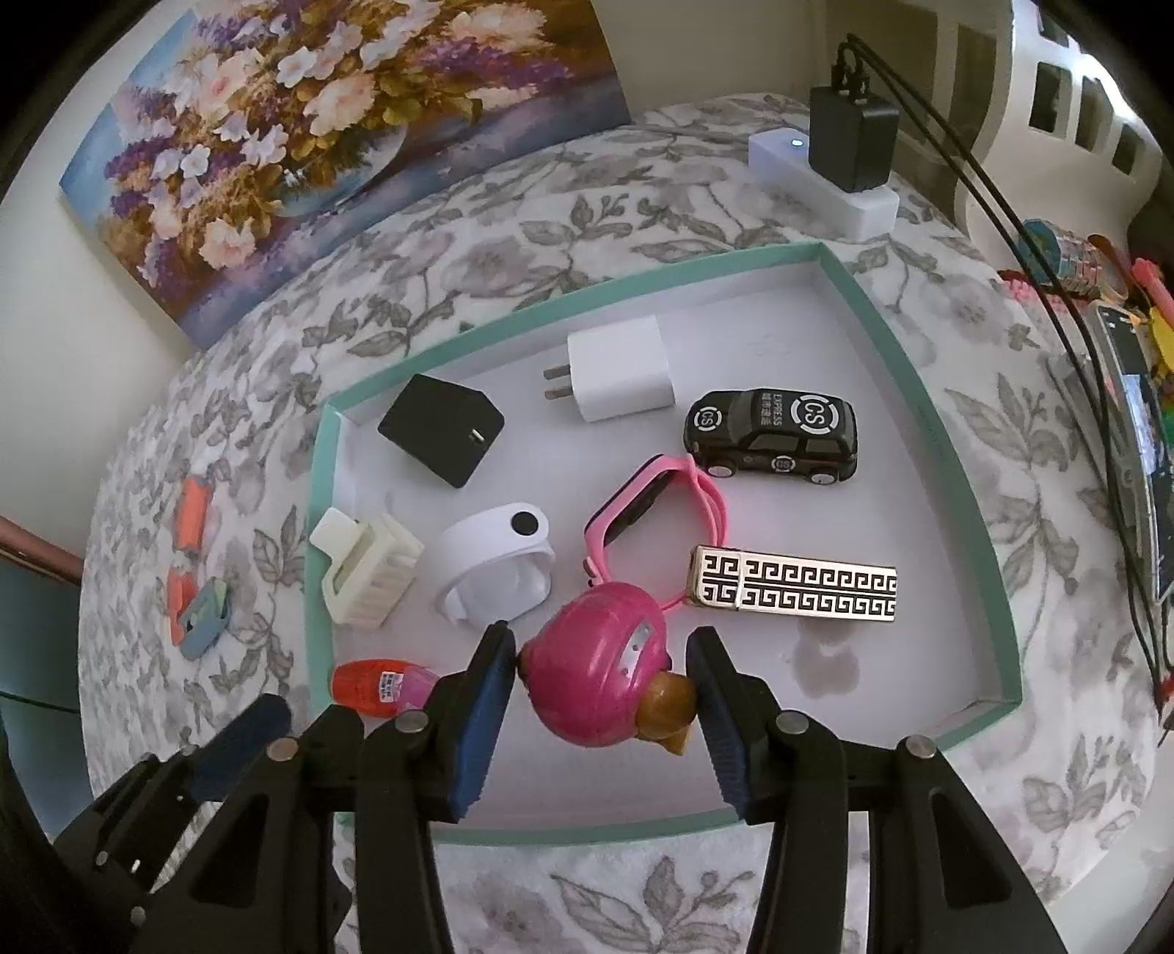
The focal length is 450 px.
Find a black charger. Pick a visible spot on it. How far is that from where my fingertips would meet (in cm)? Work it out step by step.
Where the fingertips would meet: pixel (598, 641), depth ~ 12.9 cm
Black charger: pixel (440, 429), depth ~ 19.3 cm
Forward = object depth - fingertip depth = 19.3 - 12.9 = 6.4 cm
Right of the fingertips ~ -7.1 cm
Down from the fingertips ~ -7.6 cm
Straight-line distance = sqrt(forward**2 + right**2 + down**2) = sqrt(6.4**2 + (-7.1)**2 + (-7.6)**2) = 12.2 cm
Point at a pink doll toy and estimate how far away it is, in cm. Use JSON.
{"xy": [594, 660], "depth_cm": 9.4}
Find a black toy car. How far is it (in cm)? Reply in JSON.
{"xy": [774, 433], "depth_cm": 15.7}
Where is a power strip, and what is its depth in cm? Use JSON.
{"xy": [817, 183], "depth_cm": 20.3}
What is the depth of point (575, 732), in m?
0.10
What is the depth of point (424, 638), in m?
0.20
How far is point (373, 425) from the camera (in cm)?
24.5
